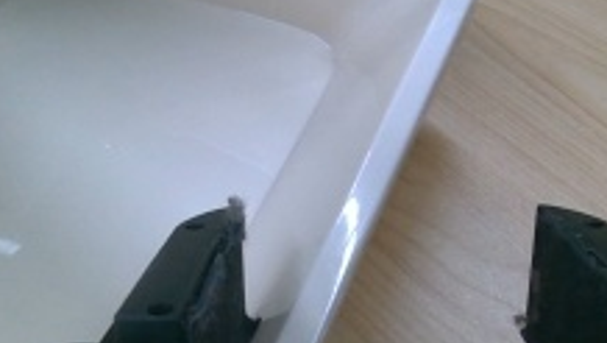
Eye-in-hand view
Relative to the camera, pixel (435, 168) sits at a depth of 0.167 m.
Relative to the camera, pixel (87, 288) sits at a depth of 0.155 m.
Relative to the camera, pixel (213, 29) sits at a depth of 0.198 m.
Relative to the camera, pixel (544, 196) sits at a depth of 0.159 m.
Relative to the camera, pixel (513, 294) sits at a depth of 0.145 m.
